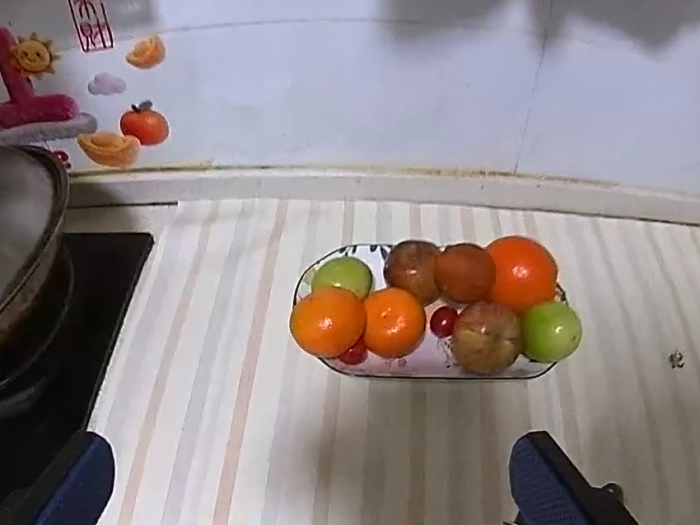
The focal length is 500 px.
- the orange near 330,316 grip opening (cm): 6.5
